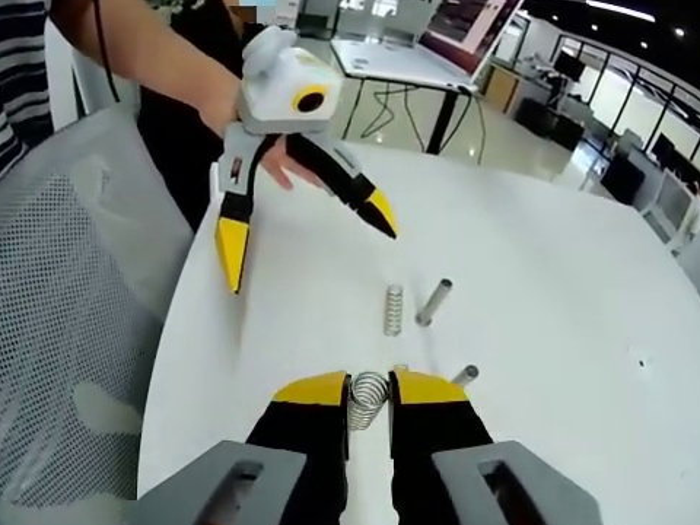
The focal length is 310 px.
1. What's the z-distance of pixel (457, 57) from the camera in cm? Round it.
52 cm
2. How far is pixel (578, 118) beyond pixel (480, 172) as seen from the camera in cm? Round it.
305 cm
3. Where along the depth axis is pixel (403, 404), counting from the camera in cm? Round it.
9 cm
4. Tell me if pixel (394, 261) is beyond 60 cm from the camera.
nope
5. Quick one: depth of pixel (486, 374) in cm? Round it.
26 cm
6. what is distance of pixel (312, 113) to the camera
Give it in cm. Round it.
22 cm
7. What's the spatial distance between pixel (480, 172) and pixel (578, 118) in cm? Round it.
507 cm
